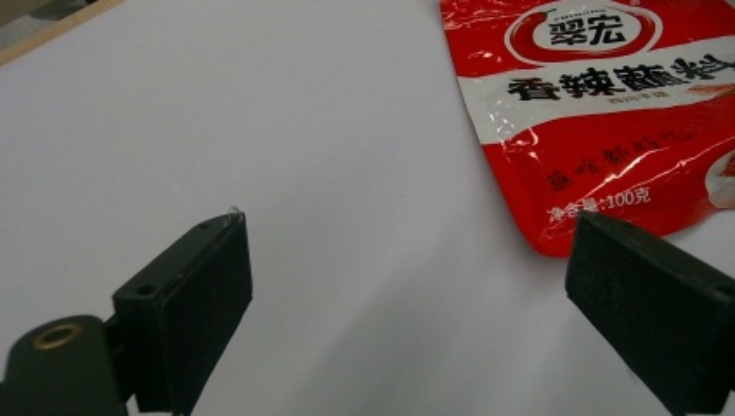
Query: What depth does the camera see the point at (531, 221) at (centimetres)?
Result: roughly 15 cm
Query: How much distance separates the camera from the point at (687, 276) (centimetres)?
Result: roughly 7 cm
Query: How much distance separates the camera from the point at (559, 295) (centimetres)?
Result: roughly 14 cm
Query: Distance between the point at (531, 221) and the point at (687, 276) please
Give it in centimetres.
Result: roughly 8 cm
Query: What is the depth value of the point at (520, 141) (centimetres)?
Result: roughly 18 cm
